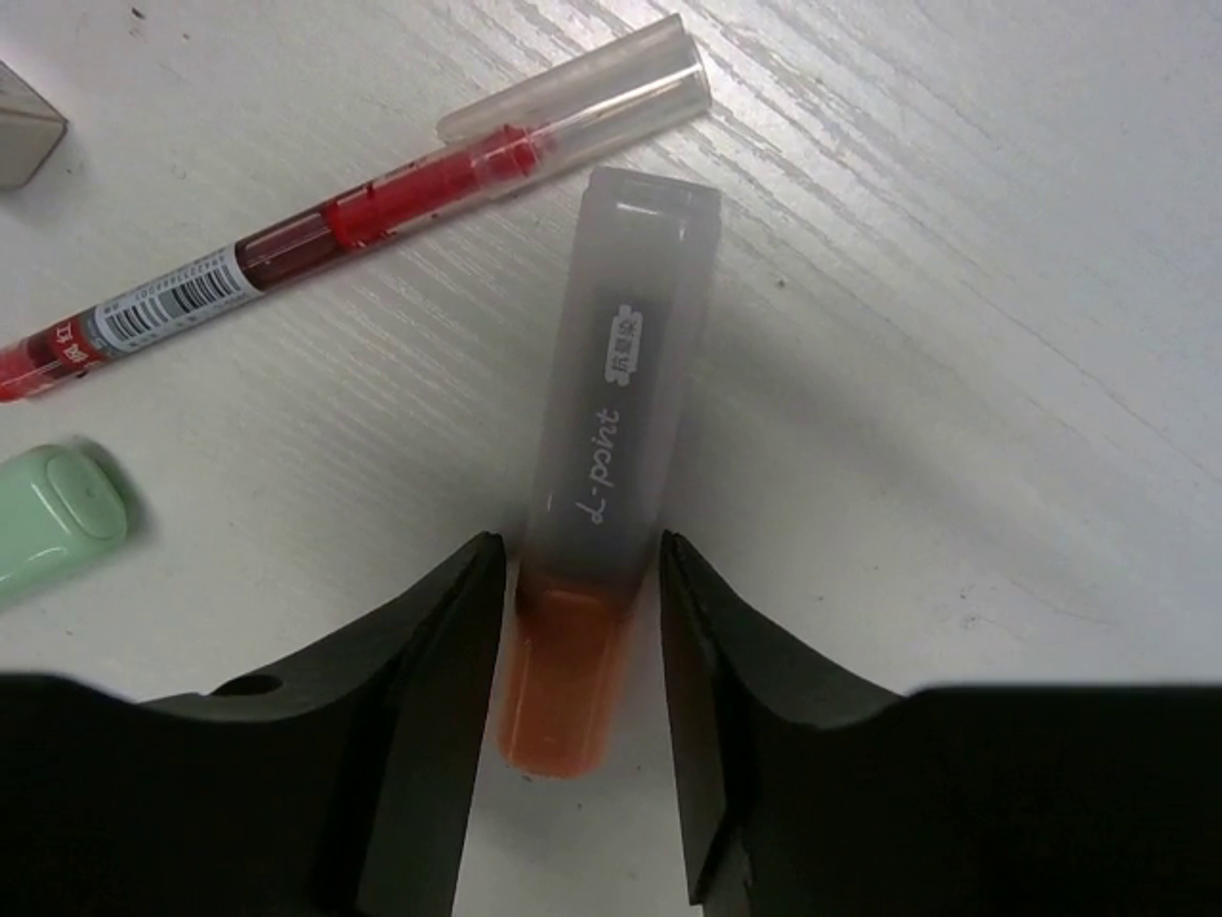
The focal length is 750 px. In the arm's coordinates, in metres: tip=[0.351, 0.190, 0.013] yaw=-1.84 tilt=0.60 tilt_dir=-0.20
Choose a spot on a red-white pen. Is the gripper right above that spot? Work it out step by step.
Red-white pen: at (363, 211)
Spot straight below the gripper: (579, 553)
Gap right in the image: about -0.036 m
Gap up in the image: about 0.065 m
Image right, in the arm's axes = (cos(yaw), sin(yaw)) = (cos(-1.84), sin(-1.84)) = (-0.266, -0.964)
Image up, in the arm's axes = (-sin(yaw), cos(yaw)) = (0.964, -0.266)
Move = gap right * image right + gap up * image up = -0.036 * (-0.266, -0.964) + 0.065 * (0.964, -0.266) = (0.072, 0.017) m
New position = tip + move = (0.351, 0.190) + (0.072, 0.017) = (0.423, 0.207) m
Distance to move = sqrt(0.072^2 + 0.017^2) = 0.074 m
Lined up (within 0.02 m)? 0.074 >= 0.02, so no
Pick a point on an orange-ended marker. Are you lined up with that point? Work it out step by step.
Orange-ended marker: at (602, 440)
Spot straight below the gripper: (579, 553)
Gap right in the image: about 0.005 m
Gap up in the image: about 0.026 m
Image right, in the arm's axes = (cos(yaw), sin(yaw)) = (cos(-1.84), sin(-1.84)) = (-0.266, -0.964)
Image up, in the arm's axes = (-sin(yaw), cos(yaw)) = (0.964, -0.266)
Move = gap right * image right + gap up * image up = 0.005 * (-0.266, -0.964) + 0.026 * (0.964, -0.266) = (0.024, -0.012) m
New position = tip + move = (0.351, 0.190) + (0.024, -0.012) = (0.375, 0.178) m
Distance to move = sqrt(0.024^2 + (-0.012)^2) = 0.027 m
Lined up (within 0.02 m)? 0.027 >= 0.02, so no
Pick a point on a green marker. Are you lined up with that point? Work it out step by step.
Green marker: at (58, 512)
Spot straight below the gripper: (579, 553)
Gap right in the image: about -0.095 m
Gap up in the image: about 0.012 m
Image right, in the arm's axes = (cos(yaw), sin(yaw)) = (cos(-1.84), sin(-1.84)) = (-0.266, -0.964)
Image up, in the arm's axes = (-sin(yaw), cos(yaw)) = (0.964, -0.266)
Move = gap right * image right + gap up * image up = -0.095 * (-0.266, -0.964) + 0.012 * (0.964, -0.266) = (0.037, 0.088) m
New position = tip + move = (0.351, 0.190) + (0.037, 0.088) = (0.388, 0.278) m
Distance to move = sqrt(0.037^2 + 0.088^2) = 0.095 m
Lined up (within 0.02 m)? 0.095 >= 0.02, so no
